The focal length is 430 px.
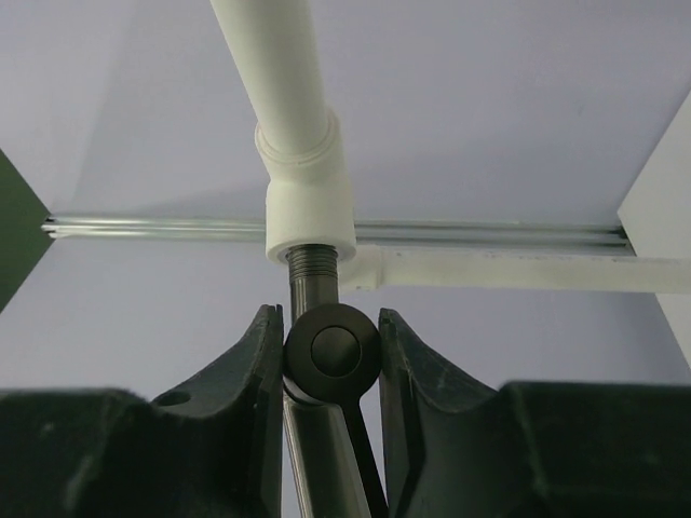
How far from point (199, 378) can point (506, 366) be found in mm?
533

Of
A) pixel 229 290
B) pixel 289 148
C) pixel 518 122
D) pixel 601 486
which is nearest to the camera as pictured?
pixel 601 486

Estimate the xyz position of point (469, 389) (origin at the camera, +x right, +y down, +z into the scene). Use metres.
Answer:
(0.022, 0.023, 0.076)

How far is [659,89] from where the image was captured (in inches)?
19.56

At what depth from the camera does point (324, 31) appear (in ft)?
1.511

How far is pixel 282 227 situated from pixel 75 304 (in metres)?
0.631

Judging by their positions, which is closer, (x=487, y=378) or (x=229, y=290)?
(x=487, y=378)

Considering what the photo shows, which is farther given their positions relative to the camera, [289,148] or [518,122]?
[518,122]

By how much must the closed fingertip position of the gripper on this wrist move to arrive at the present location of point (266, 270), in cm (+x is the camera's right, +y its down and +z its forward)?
(-12.4, -0.4, 52.0)

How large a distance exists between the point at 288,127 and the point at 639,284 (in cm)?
26.2

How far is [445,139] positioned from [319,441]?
507 millimetres

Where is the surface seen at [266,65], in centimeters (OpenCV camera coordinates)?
(-2.6, -6.4, 13.7)

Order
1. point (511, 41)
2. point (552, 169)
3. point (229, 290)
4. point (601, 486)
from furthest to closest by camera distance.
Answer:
point (229, 290) > point (552, 169) > point (511, 41) > point (601, 486)

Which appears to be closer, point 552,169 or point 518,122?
point 518,122

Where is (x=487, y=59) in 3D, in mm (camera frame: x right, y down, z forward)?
(160, -229, 478)

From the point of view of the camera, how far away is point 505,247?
26.17 inches

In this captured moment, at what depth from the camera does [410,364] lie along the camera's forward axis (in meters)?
0.092

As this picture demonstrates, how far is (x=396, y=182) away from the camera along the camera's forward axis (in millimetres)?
618

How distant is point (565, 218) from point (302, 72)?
628 mm

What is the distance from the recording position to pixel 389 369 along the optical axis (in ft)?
0.291

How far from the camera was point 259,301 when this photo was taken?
2.081 ft

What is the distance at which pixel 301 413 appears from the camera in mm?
125

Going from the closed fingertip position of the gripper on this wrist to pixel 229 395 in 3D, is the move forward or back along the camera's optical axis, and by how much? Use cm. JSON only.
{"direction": "back", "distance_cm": 7.7}

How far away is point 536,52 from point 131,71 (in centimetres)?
47.6

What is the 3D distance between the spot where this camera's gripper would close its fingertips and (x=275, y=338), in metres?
0.043

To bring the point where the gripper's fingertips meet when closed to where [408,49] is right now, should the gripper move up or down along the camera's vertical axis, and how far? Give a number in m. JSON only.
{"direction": "up", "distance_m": 0.256}

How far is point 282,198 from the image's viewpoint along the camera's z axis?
18.4 cm
